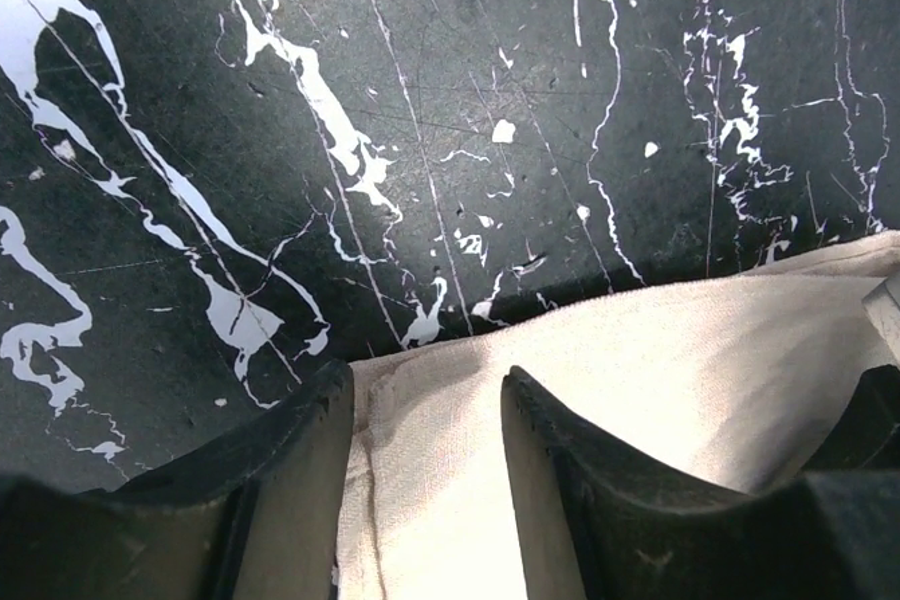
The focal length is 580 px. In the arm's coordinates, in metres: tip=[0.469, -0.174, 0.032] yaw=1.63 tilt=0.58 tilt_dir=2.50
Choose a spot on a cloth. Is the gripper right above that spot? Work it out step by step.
Cloth: at (710, 367)
Going straight down, the gripper lands at: (407, 349)
Gap right in the picture ~ 0.114 m
Gap up in the picture ~ -0.030 m
Picture right, in the arm's axes = (cos(yaw), sin(yaw)) = (cos(1.63), sin(1.63)) = (-0.059, 0.998)
Picture up, in the arm's axes = (-sin(yaw), cos(yaw)) = (-0.998, -0.059)
Move = gap right * picture right + gap up * picture up = 0.114 * (-0.059, 0.998) + (-0.030) * (-0.998, -0.059) = (0.023, 0.116) m
New position = tip + move = (0.469, -0.174) + (0.023, 0.116) = (0.492, -0.058) m
Distance to move = sqrt(0.023**2 + 0.116**2) = 0.118 m
Lined up (within 0.02 m)? 0.118 >= 0.02, so no
